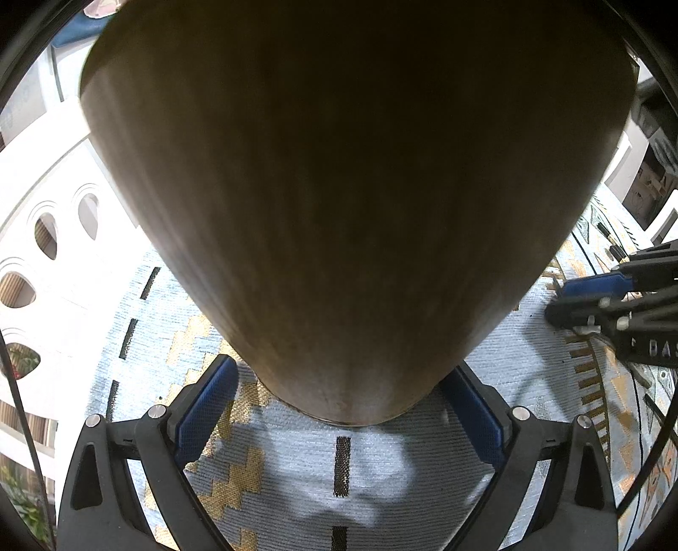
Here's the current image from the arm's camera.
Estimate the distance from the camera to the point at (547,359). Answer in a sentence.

The point at (547,359) has a depth from the camera of 3.9 inches.

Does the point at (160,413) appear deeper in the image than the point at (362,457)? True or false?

false

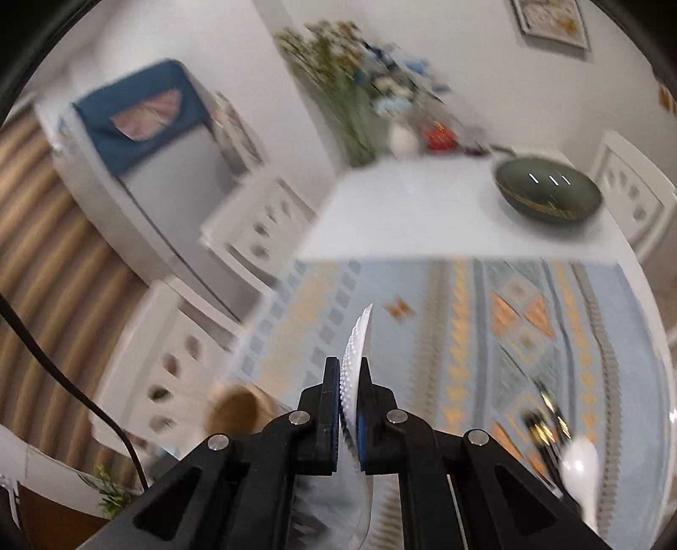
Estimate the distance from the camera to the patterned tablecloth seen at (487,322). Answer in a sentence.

The patterned tablecloth seen at (487,322) has a depth from the camera of 12.9 inches.

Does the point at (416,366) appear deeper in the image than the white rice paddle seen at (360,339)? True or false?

true

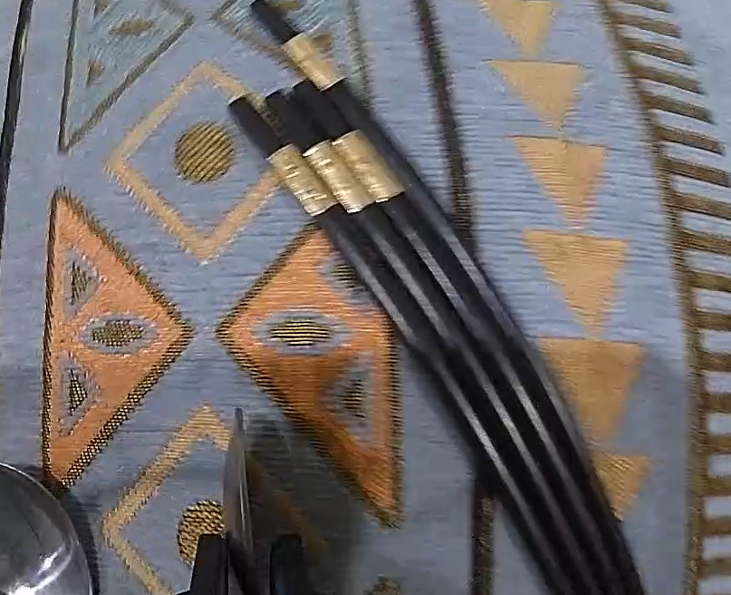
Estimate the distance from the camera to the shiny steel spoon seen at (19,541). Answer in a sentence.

The shiny steel spoon seen at (19,541) has a depth from the camera of 4.4 inches.

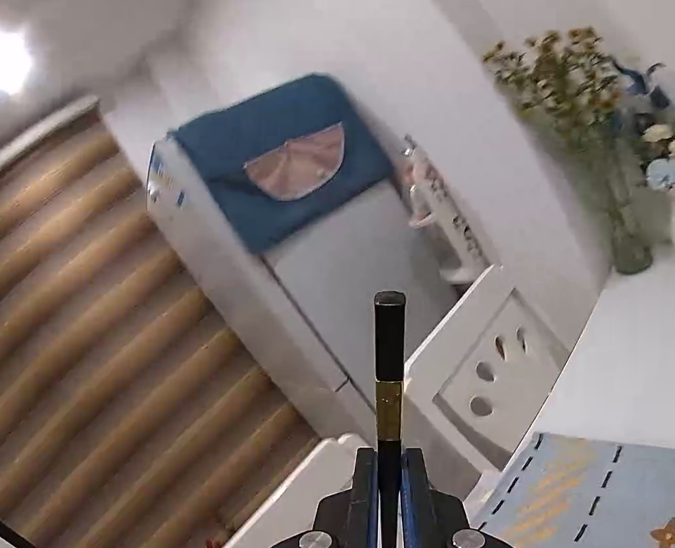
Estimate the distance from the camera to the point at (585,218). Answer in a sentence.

The point at (585,218) has a depth from the camera of 28.9 inches.

